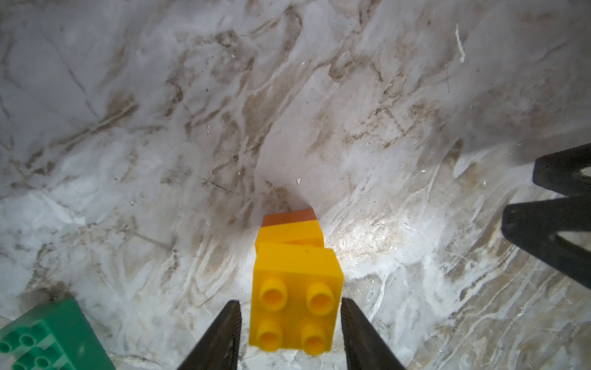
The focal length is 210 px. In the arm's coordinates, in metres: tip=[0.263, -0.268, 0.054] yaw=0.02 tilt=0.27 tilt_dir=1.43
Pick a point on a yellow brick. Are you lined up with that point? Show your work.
Yellow brick: pixel (298, 274)
Going straight down, the gripper lands at: (292, 310)
Gap right in the picture ~ 0.002 m
Gap up in the picture ~ 0.029 m
Picture right, in the arm's axes = (cos(yaw), sin(yaw)) = (cos(0.02), sin(0.02)) = (1.000, 0.020)
Picture up, in the arm's axes = (-sin(yaw), cos(yaw)) = (-0.020, 1.000)
Move = gap right * picture right + gap up * picture up = 0.002 * (1.000, 0.020) + 0.029 * (-0.020, 1.000) = (0.001, 0.029) m
New position = tip + move = (0.263, -0.268) + (0.001, 0.029) = (0.264, -0.239) m
Distance to move = sqrt(0.001**2 + 0.029**2) = 0.029 m
Lined up (within 0.02 m)? 0.029 >= 0.02, so no
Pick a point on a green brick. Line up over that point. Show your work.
Green brick: pixel (50, 339)
Going straight down, the gripper lands at: (292, 310)
Gap right in the picture ~ -0.151 m
Gap up in the picture ~ -0.040 m
Picture right, in the arm's axes = (cos(yaw), sin(yaw)) = (cos(0.02), sin(0.02)) = (1.000, 0.020)
Picture up, in the arm's axes = (-sin(yaw), cos(yaw)) = (-0.020, 1.000)
Move = gap right * picture right + gap up * picture up = -0.151 * (1.000, 0.020) + (-0.040) * (-0.020, 1.000) = (-0.150, -0.043) m
New position = tip + move = (0.263, -0.268) + (-0.150, -0.043) = (0.113, -0.311) m
Distance to move = sqrt((-0.150)**2 + (-0.043)**2) = 0.156 m
Lined up already (within 0.02 m)? 0.156 >= 0.02, so no
